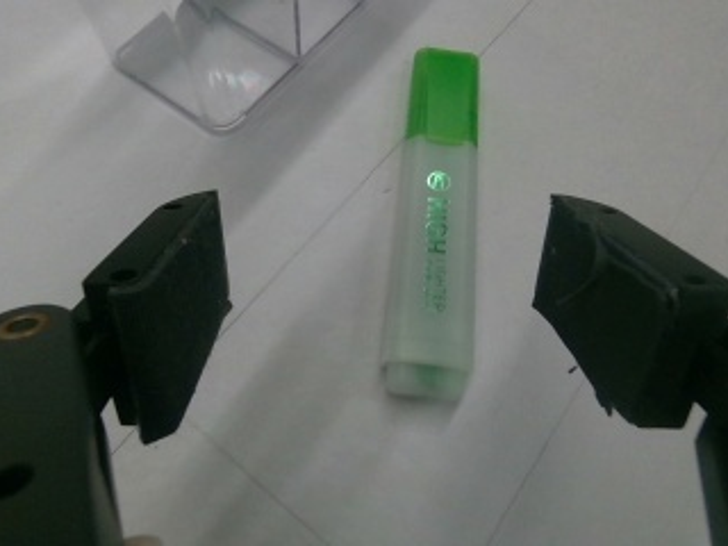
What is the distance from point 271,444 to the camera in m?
0.14

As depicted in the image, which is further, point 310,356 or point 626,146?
point 626,146

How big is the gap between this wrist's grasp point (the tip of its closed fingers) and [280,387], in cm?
5.7

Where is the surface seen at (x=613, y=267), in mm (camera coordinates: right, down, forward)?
(42, -1, 85)

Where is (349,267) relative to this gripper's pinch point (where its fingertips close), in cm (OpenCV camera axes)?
(-0.7, 0.3, 5.0)

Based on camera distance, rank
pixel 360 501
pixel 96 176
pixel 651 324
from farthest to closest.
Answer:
pixel 96 176 > pixel 360 501 > pixel 651 324

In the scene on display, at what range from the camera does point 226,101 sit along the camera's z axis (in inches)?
6.97

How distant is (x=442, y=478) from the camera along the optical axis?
0.444ft

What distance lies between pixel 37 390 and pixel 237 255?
0.10m

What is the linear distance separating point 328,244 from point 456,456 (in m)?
0.07

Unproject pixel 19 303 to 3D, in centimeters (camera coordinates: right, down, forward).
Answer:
(-10.5, 0.9, 14.6)

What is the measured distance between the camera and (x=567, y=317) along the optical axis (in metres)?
0.10

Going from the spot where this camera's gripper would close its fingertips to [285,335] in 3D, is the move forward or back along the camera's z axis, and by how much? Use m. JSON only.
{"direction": "forward", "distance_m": 0.040}

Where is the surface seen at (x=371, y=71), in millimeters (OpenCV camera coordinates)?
(3, -76, 186)

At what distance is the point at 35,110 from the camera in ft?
0.56

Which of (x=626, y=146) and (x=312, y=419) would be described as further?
(x=626, y=146)

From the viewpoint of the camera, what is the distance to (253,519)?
129mm

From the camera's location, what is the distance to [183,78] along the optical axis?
180 millimetres

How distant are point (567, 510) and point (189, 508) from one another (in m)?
0.10

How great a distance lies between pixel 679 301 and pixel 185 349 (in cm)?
8.0

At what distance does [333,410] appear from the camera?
0.14 m

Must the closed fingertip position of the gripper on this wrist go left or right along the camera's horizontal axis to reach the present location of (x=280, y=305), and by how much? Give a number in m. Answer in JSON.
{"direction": "left", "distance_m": 0.027}

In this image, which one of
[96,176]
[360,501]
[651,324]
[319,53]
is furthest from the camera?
[319,53]

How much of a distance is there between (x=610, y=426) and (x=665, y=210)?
0.255ft

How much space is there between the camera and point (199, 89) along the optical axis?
17.9cm

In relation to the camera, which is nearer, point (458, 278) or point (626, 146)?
point (458, 278)

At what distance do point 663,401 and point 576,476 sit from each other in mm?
68
